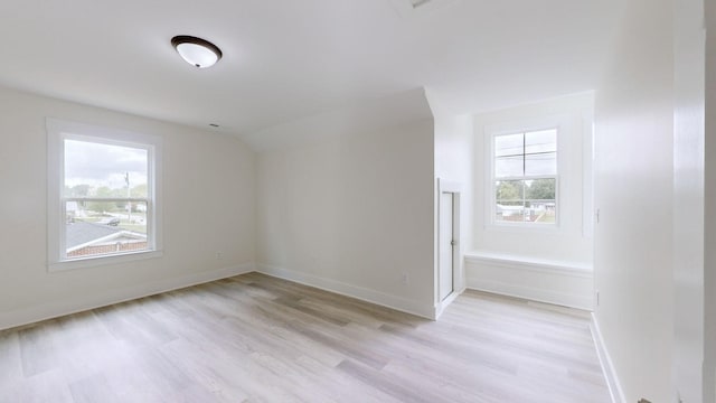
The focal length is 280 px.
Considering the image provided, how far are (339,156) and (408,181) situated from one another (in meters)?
1.17

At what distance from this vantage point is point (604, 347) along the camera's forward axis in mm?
2279

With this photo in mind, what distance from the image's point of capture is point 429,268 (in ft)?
10.6

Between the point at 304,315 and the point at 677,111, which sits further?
the point at 304,315

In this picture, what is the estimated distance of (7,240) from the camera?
297 cm

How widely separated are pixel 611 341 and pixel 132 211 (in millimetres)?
5359

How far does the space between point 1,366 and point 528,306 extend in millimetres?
5058

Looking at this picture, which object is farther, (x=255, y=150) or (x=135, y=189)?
(x=255, y=150)

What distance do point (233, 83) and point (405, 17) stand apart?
183 centimetres

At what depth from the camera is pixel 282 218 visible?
4.85 m

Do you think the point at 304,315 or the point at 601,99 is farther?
the point at 304,315

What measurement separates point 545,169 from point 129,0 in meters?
4.77

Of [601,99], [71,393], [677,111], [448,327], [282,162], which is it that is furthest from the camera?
[282,162]

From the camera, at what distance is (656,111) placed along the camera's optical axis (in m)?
1.22

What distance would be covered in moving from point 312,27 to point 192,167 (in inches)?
136

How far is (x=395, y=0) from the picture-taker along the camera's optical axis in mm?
1682

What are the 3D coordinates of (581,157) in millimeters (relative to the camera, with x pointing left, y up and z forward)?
(-2997, 593, 3824)

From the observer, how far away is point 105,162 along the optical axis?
3691 millimetres

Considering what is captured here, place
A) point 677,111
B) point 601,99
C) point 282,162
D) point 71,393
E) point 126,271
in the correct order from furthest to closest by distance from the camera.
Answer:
point 282,162 → point 126,271 → point 601,99 → point 71,393 → point 677,111

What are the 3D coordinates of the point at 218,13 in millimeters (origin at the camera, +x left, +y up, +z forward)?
(879, 1183, 1798)

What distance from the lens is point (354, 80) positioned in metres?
2.76

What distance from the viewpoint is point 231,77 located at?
2699 mm

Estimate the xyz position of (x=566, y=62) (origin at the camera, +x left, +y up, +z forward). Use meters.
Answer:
(-1.77, 1.18, 2.41)
